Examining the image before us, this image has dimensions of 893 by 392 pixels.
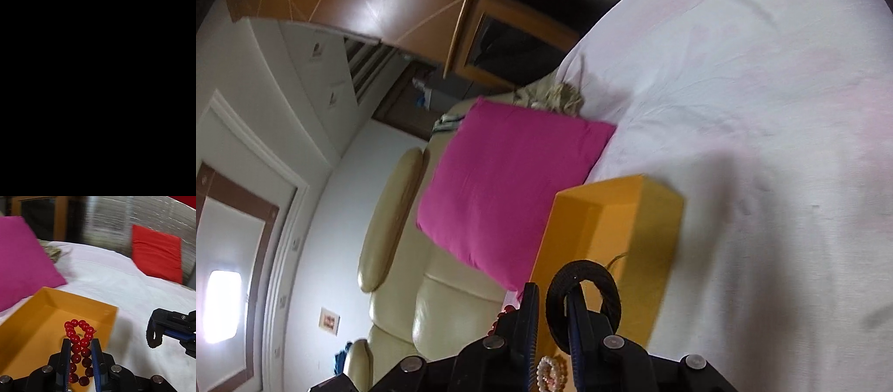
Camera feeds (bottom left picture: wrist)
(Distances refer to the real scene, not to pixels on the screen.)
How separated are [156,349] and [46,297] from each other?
1.064 ft

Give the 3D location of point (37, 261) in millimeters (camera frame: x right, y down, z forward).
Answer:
(-199, -115, 426)

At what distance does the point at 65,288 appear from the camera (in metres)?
0.485

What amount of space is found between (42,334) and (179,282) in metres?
0.948

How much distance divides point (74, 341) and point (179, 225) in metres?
1.177

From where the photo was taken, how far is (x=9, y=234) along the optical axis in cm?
35.6

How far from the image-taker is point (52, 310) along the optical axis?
1.188 feet

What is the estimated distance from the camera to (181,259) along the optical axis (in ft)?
3.306

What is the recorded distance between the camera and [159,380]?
6.1 centimetres

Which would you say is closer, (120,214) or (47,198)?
(47,198)

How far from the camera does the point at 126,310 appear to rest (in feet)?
1.377

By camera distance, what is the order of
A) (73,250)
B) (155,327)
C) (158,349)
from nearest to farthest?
(155,327), (158,349), (73,250)

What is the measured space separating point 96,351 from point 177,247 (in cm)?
109.2

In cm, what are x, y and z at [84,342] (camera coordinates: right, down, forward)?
(-1.2, 4.4, 12.0)

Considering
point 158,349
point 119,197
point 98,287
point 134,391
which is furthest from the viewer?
point 119,197

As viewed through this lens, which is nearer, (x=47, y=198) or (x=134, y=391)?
(x=134, y=391)

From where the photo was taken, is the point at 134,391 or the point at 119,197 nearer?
the point at 134,391

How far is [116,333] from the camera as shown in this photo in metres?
0.329

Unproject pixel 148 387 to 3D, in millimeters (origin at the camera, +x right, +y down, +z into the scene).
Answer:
(30, 51, 61)

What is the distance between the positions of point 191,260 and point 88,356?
1265 millimetres

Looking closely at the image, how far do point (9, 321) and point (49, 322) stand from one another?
0.342ft

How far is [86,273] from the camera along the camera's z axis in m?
0.610

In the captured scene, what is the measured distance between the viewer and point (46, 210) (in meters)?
0.753
